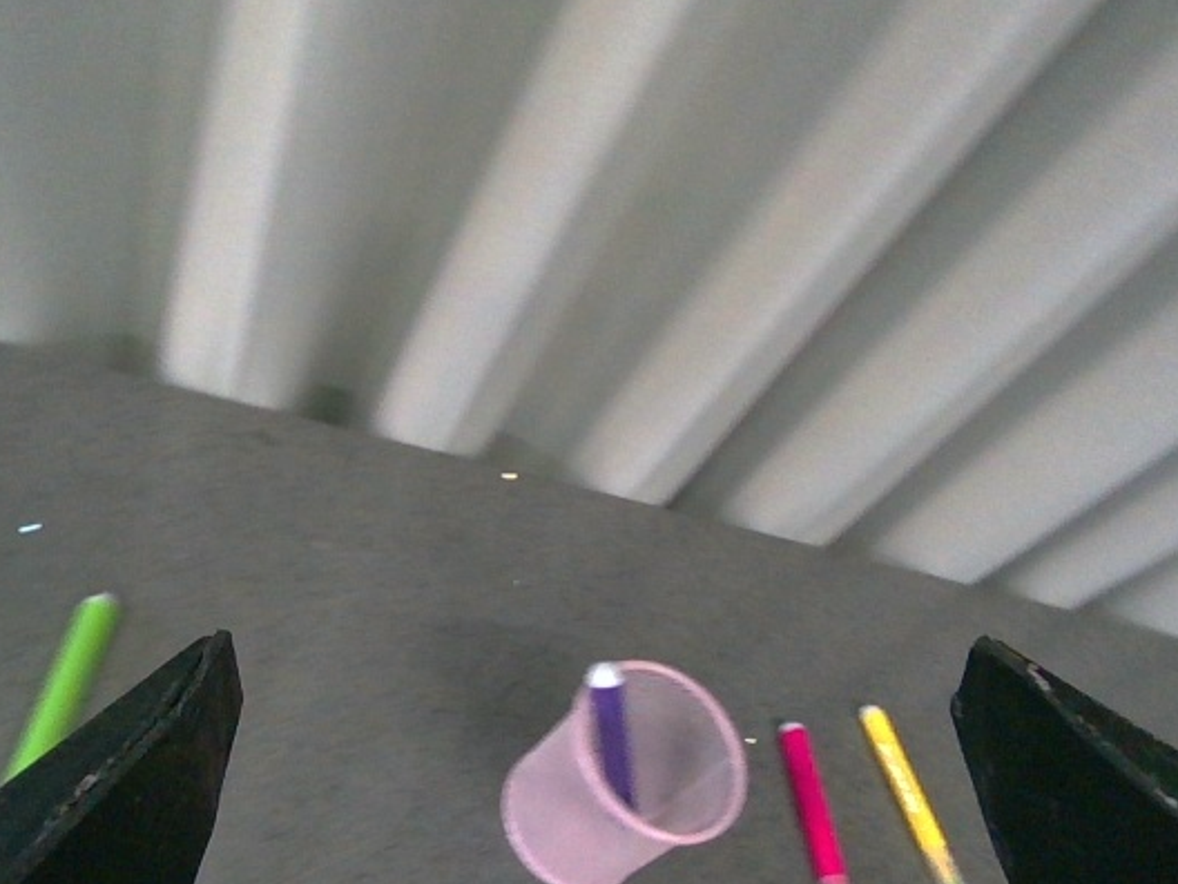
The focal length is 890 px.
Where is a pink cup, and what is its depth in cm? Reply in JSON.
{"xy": [576, 836], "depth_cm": 41.4}
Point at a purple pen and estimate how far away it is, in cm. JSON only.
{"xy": [605, 679], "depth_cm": 40.4}
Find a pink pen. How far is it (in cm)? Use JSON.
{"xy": [828, 865], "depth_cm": 51.8}
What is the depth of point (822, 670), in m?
0.643
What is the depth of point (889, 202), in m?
0.491
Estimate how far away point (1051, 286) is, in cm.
53.7
